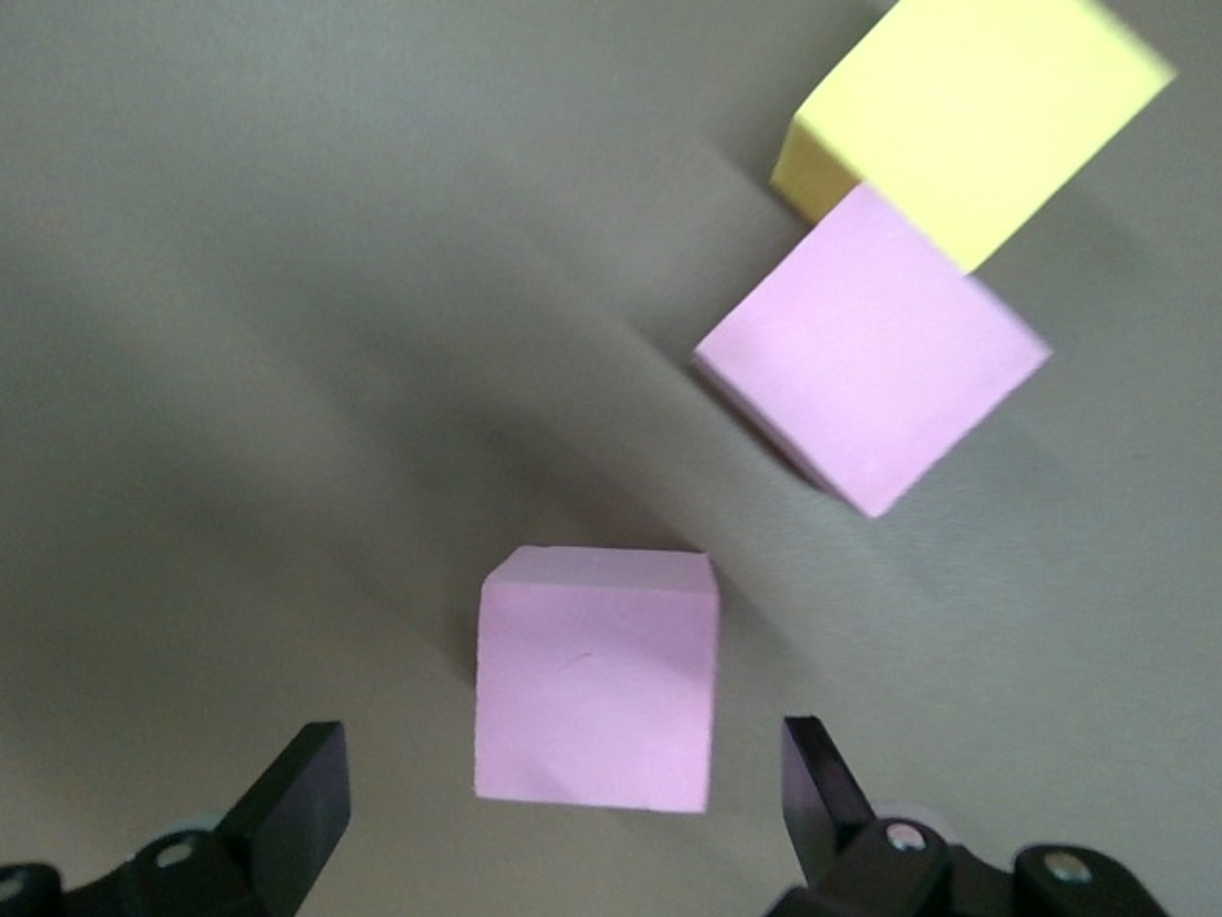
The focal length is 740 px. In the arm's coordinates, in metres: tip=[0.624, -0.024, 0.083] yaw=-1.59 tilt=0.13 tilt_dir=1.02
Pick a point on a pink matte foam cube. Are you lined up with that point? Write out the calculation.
Pink matte foam cube: pixel (596, 635)
Going straight down, the gripper lands at: (586, 681)
Offset right in the picture ≈ 0.003 m
Offset up in the picture ≈ 0.012 m
Picture right, in the arm's axes = (cos(yaw), sin(yaw)) = (cos(-1.59), sin(-1.59)) = (-0.019, -1.000)
Picture up, in the arm's axes = (-sin(yaw), cos(yaw)) = (1.000, -0.019)
Move = offset right × picture right + offset up × picture up = 0.003 × (-0.019, -1.000) + 0.012 × (1.000, -0.019) = (0.012, -0.003) m
New position = tip + move = (0.624, -0.024) + (0.012, -0.003) = (0.636, -0.027) m
Distance to move = √(0.012² + (-0.003)²) = 0.012 m
Lined up (within 0.02 m)? 0.012 < 0.02, so yes
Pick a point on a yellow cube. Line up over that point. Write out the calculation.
Yellow cube: pixel (969, 106)
Going straight down, the gripper lands at: (586, 681)
Offset right in the picture ≈ 0.095 m
Offset up in the picture ≈ 0.144 m
Picture right, in the arm's axes = (cos(yaw), sin(yaw)) = (cos(-1.59), sin(-1.59)) = (-0.019, -1.000)
Picture up, in the arm's axes = (-sin(yaw), cos(yaw)) = (1.000, -0.019)
Move = offset right × picture right + offset up × picture up = 0.095 × (-0.019, -1.000) + 0.144 × (1.000, -0.019) = (0.142, -0.098) m
New position = tip + move = (0.624, -0.024) + (0.142, -0.098) = (0.766, -0.122) m
Distance to move = √(0.142² + (-0.098)²) = 0.173 m
Lined up to begin with (within 0.02 m)? 0.173 ≥ 0.02, so no
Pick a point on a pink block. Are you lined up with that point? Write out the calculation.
Pink block: pixel (867, 354)
Going straight down, the gripper lands at: (586, 681)
Offset right in the picture ≈ 0.071 m
Offset up in the picture ≈ 0.084 m
Picture right, in the arm's axes = (cos(yaw), sin(yaw)) = (cos(-1.59), sin(-1.59)) = (-0.019, -1.000)
Picture up, in the arm's axes = (-sin(yaw), cos(yaw)) = (1.000, -0.019)
Move = offset right × picture right + offset up × picture up = 0.071 × (-0.019, -1.000) + 0.084 × (1.000, -0.019) = (0.083, -0.073) m
New position = tip + move = (0.624, -0.024) + (0.083, -0.073) = (0.707, -0.097) m
Distance to move = √(0.083² + (-0.073)²) = 0.111 m
Lined up (within 0.02 m)? 0.111 ≥ 0.02, so no
